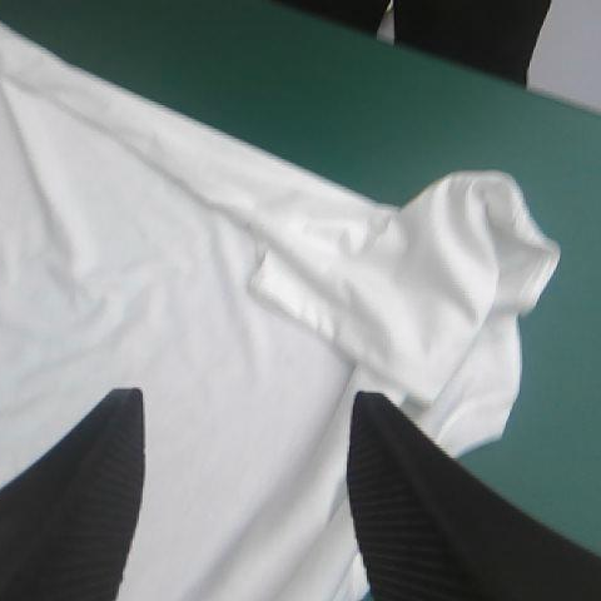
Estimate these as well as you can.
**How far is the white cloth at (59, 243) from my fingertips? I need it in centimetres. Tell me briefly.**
About 36.9cm from the white cloth.

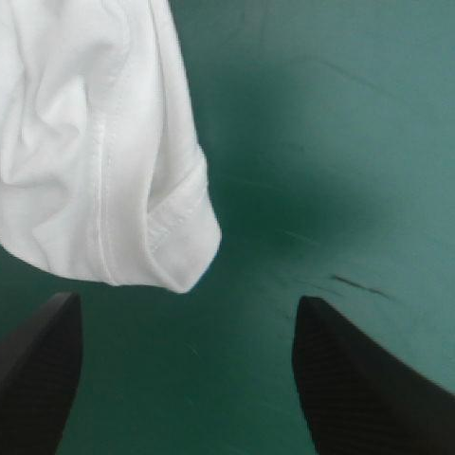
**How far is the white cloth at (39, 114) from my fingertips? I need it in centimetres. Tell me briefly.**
About 7.1cm from the white cloth.

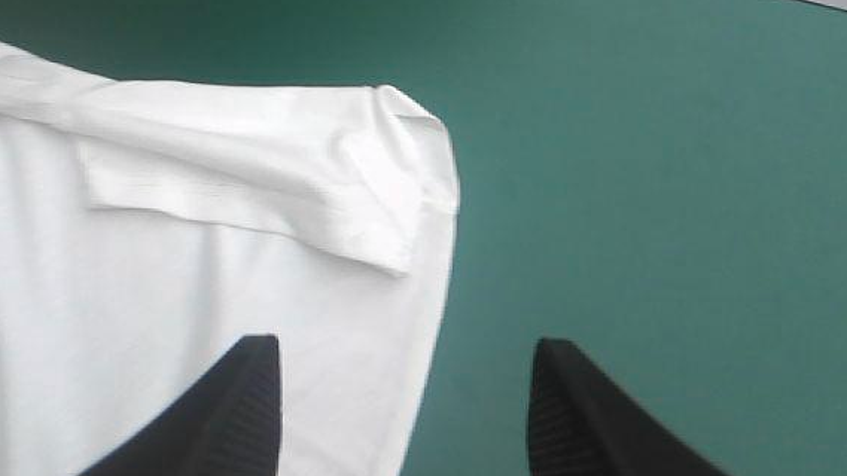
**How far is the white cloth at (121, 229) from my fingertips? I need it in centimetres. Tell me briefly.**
About 29.8cm from the white cloth.

